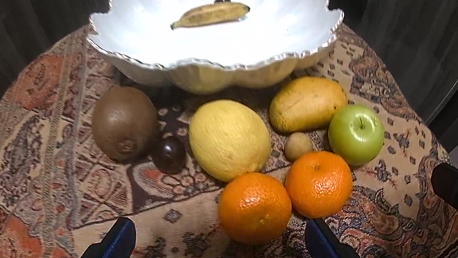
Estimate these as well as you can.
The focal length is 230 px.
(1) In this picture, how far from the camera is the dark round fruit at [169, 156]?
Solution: about 6.6 inches
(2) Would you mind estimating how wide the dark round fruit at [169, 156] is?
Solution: about 1.0 inches
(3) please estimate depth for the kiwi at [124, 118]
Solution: about 6.3 inches
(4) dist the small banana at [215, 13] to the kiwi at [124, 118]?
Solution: about 7.8 inches
